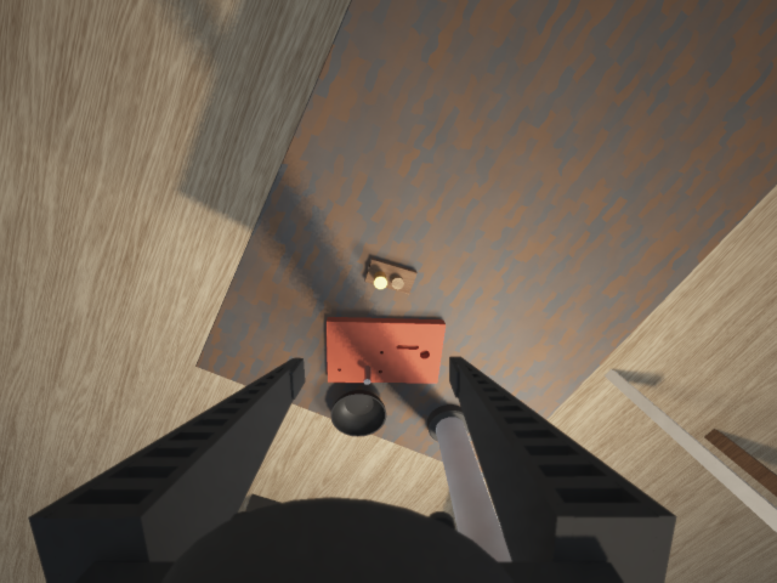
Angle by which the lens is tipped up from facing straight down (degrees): 23°
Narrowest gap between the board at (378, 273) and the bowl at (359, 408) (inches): 8 inches
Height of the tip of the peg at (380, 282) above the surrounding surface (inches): 1 inch
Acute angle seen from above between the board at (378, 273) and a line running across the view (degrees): 18°
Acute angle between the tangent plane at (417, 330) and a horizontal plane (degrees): 0°
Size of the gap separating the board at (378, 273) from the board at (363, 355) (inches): 2 inches
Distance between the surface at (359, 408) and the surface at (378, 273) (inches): 12 inches
